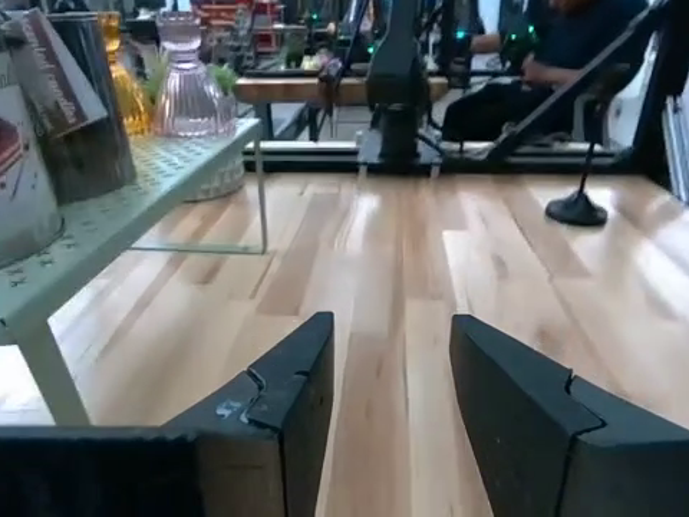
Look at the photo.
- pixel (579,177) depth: 26.9 in
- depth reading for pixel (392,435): 10.9 in
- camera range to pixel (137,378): 13.0 in
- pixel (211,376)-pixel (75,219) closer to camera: Pixel (75,219)
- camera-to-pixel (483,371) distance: 3.4 in
